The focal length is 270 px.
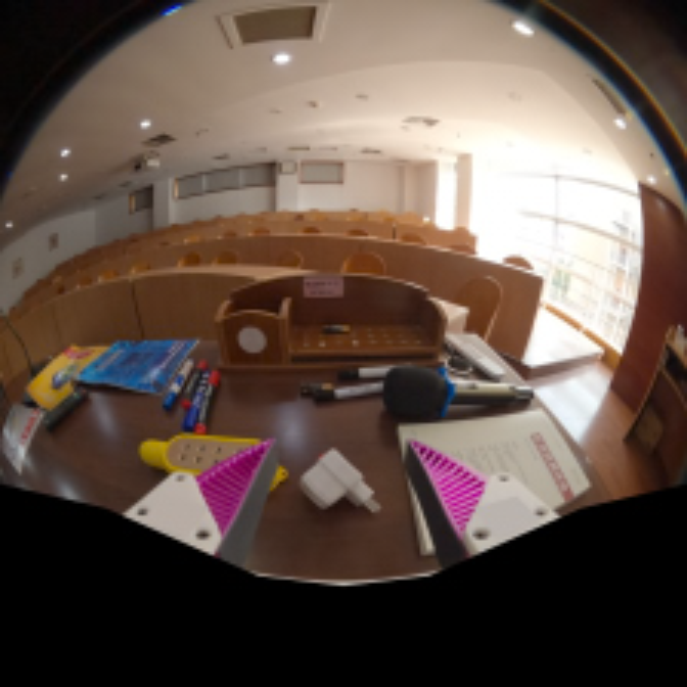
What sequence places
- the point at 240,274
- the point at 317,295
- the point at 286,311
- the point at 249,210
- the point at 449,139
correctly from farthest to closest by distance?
the point at 249,210, the point at 449,139, the point at 240,274, the point at 317,295, the point at 286,311

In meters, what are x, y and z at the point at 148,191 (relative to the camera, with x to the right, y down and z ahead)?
(-5.379, -4.155, 4.900)

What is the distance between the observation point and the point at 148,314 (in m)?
2.135

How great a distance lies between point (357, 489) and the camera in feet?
0.719

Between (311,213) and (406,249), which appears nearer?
(406,249)

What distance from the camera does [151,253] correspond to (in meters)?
2.999

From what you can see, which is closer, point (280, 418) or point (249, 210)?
point (280, 418)

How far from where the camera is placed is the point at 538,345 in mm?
2394

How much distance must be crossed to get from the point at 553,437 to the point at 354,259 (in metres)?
2.232

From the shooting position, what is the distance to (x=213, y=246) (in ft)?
9.782

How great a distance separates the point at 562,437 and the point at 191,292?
7.754 feet

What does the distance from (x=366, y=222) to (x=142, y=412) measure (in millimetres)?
3569

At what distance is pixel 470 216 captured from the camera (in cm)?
428.4

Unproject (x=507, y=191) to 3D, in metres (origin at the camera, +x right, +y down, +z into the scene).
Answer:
(3.005, -2.768, 3.627)

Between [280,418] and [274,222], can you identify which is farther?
[274,222]

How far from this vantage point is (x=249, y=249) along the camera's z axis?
291.8 centimetres

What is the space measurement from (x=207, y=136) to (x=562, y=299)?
5.866m

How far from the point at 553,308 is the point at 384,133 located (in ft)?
12.657

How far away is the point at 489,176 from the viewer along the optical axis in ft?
12.594

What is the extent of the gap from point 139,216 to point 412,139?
7040 mm

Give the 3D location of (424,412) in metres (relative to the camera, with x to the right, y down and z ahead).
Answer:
(0.109, 0.094, 0.341)

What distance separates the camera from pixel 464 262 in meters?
2.016

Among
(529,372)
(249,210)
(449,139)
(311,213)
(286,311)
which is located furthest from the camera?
(249,210)
